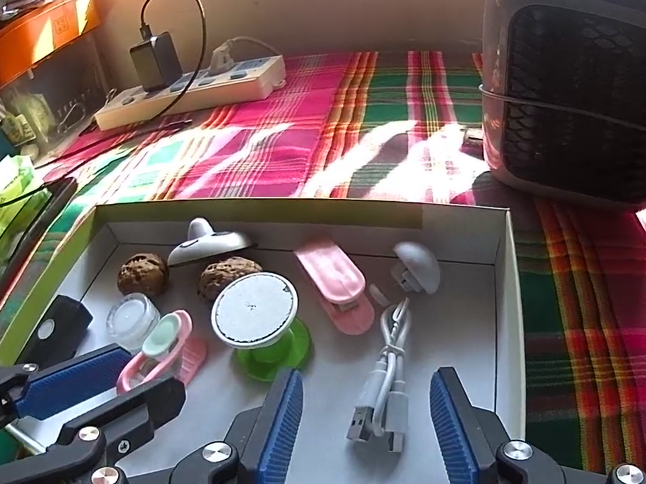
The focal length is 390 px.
(1) What's the real length of the pink clip at column 339, row 282, longest dimension?
a. 2.3 centimetres
b. 1.1 centimetres
c. 9.7 centimetres
d. 4.8 centimetres
Solution: d
(2) Before I pick it up, is the pink clip at column 339, row 282 wider than 0.8 centimetres?
a. No
b. Yes
Solution: b
(3) How far off is the pink clip at column 339, row 282 from whoever took this picture?
a. 31.5 centimetres
b. 137.4 centimetres
c. 15.1 centimetres
d. 65.8 centimetres
Solution: c
